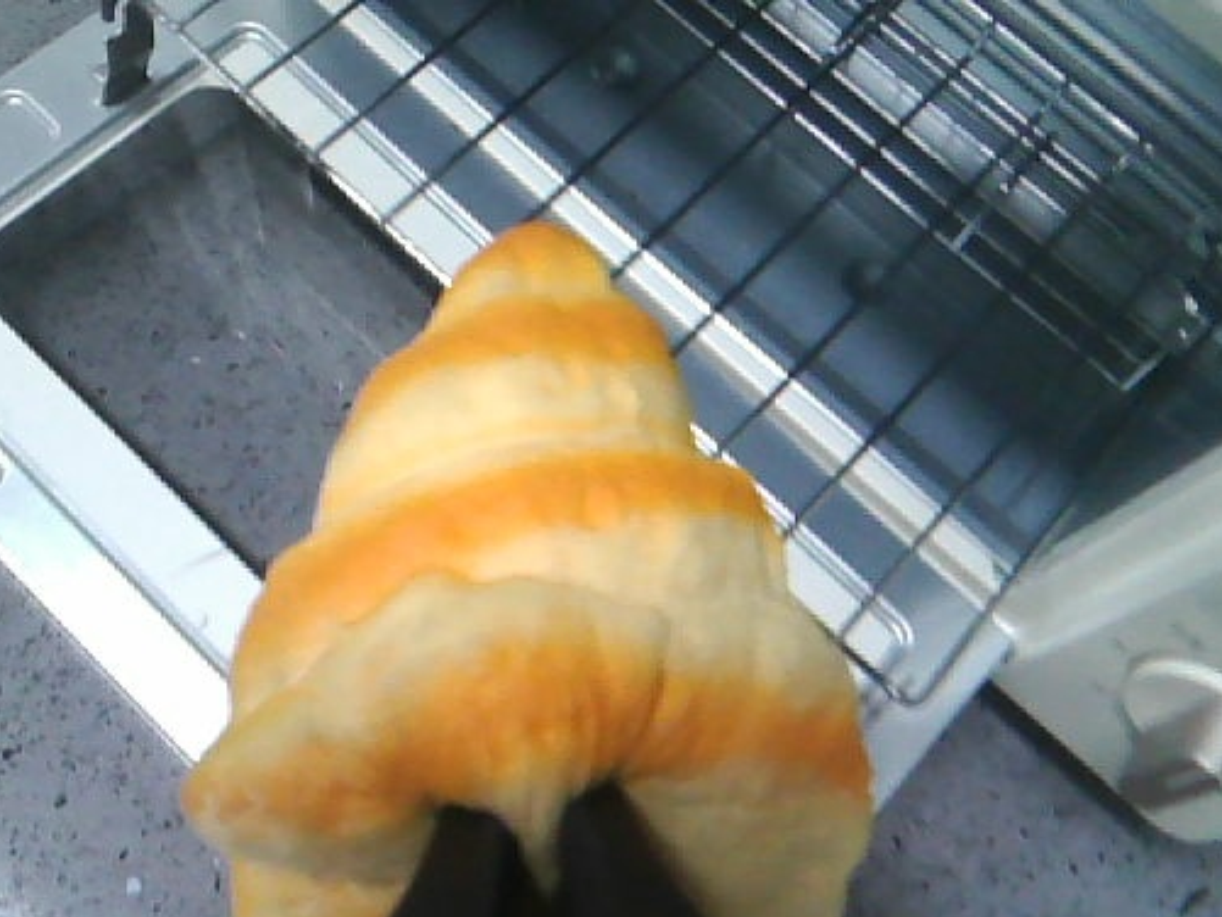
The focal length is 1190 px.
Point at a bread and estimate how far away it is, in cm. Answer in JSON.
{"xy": [535, 603], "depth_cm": 11.6}
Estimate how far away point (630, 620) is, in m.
0.12
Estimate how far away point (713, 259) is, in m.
0.33
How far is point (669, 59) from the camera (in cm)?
35.8
